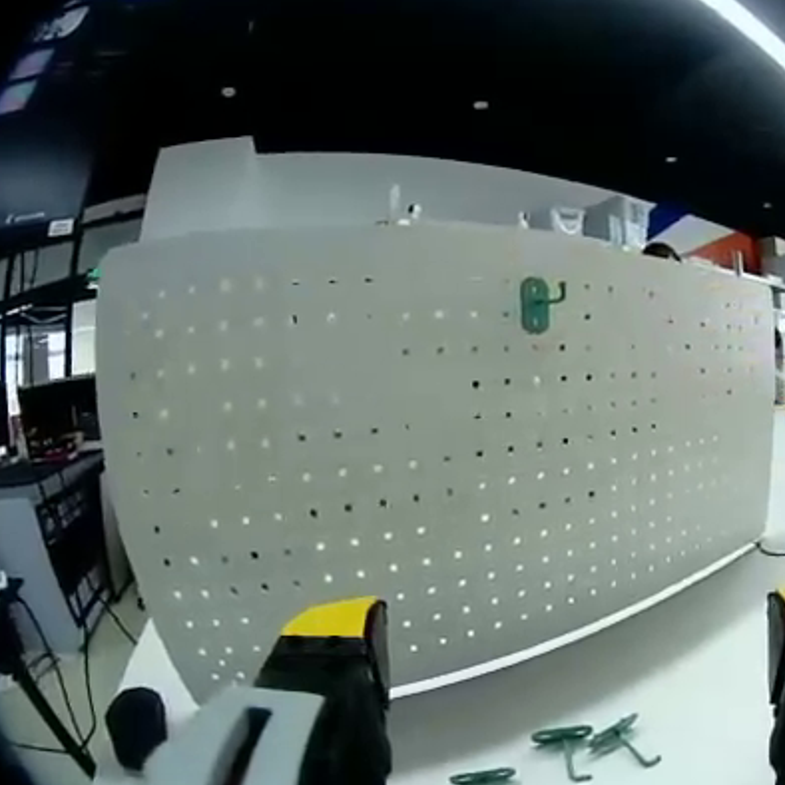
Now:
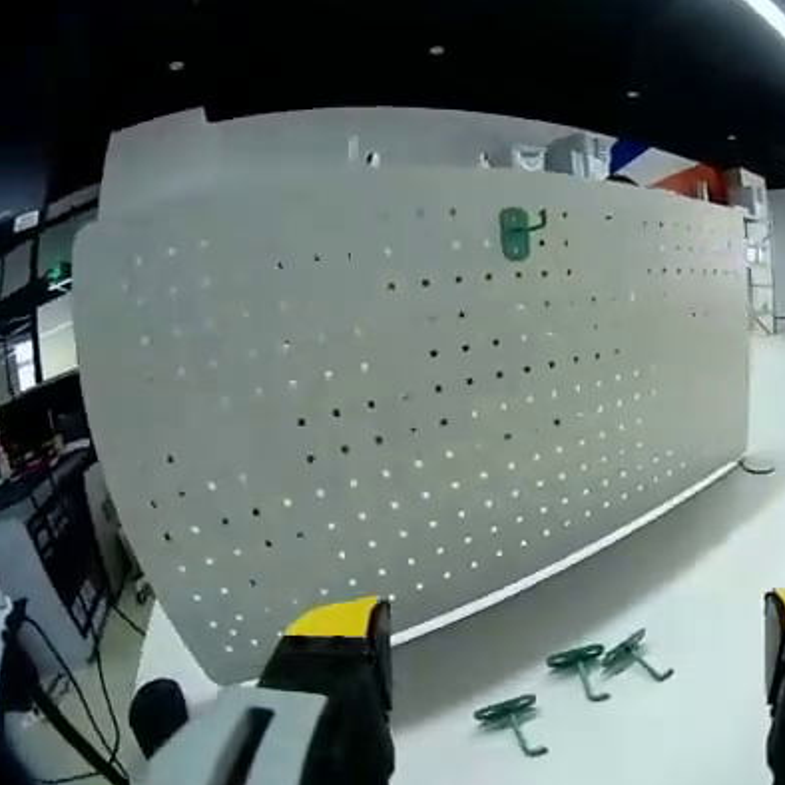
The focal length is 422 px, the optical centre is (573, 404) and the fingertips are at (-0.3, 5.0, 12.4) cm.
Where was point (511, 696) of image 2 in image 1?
[488, 767]
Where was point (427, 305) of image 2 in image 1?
[441, 373]
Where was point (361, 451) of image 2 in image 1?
[364, 511]
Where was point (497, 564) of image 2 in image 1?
[494, 635]
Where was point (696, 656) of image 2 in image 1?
[687, 744]
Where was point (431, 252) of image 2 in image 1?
[449, 319]
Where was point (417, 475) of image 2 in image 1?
[419, 541]
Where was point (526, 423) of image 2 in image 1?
[535, 499]
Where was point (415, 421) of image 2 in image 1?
[421, 488]
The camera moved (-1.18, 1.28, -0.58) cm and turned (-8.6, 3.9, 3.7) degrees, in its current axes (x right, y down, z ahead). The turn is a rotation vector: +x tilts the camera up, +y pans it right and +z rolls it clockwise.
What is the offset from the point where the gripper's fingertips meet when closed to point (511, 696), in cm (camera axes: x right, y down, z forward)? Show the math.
In image 1: (488, 767)
Lens distortion: too large to triangulate
Depth ≈ 24.8 cm
Right of the camera ≈ -4.5 cm
Down from the camera ≈ 21.0 cm
From the fingertips = (right, down, depth) - fingertips = (-4.5, 21.0, 24.8) - (-0.3, 5.0, 12.4) = (-4.2, 16.0, 12.4) cm
Would closing now pinch that exact spot? no
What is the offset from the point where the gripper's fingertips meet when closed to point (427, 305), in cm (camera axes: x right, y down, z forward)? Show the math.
In image 1: (441, 373)
Lens distortion: too large to triangulate
Depth ≈ 28.0 cm
Right of the camera ≈ -10.3 cm
Down from the camera ≈ -6.9 cm
From the fingertips = (right, down, depth) - fingertips = (-10.3, -6.9, 28.0) - (-0.3, 5.0, 12.4) = (-10.0, -11.9, 15.6) cm
Would closing now pinch that exact spot? no
